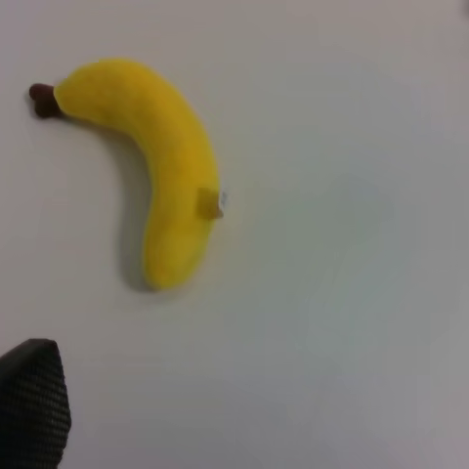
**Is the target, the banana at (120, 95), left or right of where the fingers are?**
To reach the banana at (120, 95), the hand has to go left.

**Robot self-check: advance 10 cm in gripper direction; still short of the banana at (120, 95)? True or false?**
True

